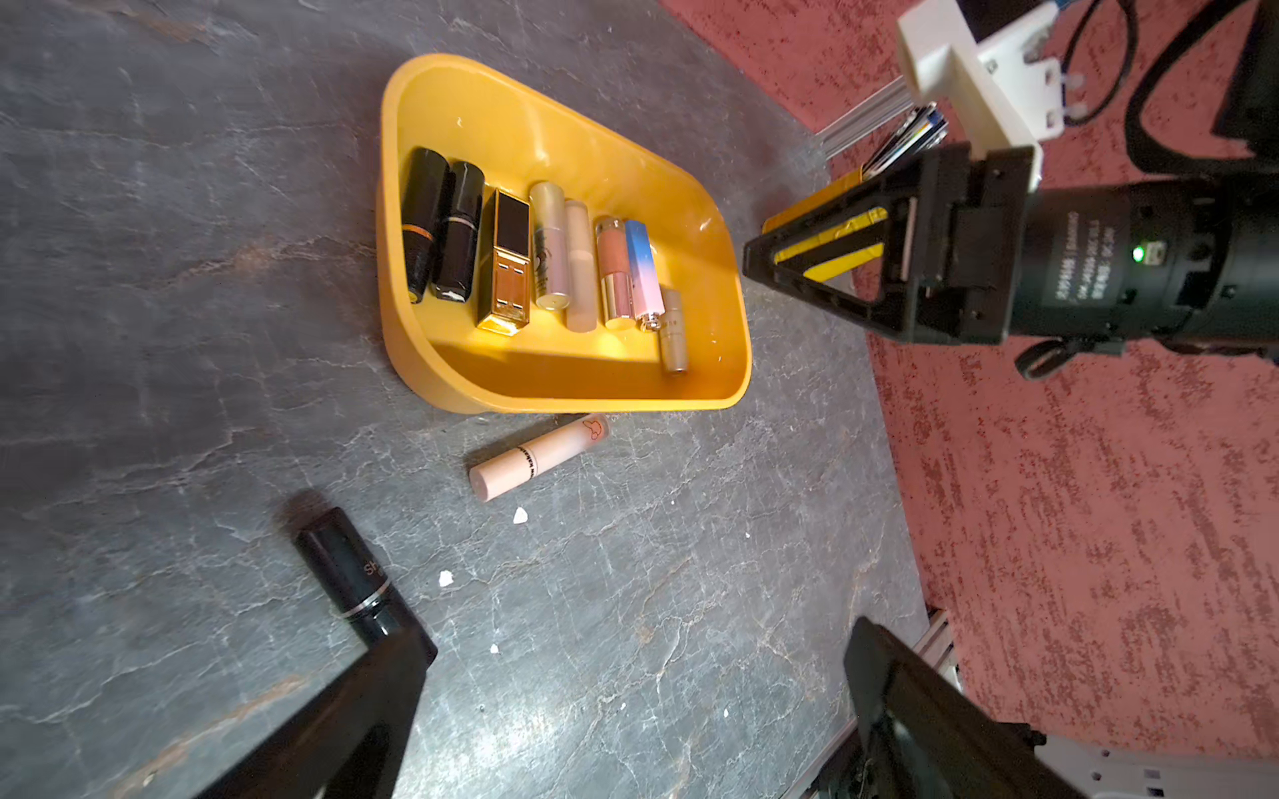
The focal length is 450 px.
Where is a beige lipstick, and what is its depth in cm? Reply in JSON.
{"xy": [539, 457], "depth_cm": 25.3}
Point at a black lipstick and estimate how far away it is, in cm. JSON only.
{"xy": [349, 577], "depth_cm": 18.2}
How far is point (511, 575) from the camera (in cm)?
24.7
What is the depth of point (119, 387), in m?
0.164
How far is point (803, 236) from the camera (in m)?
0.198
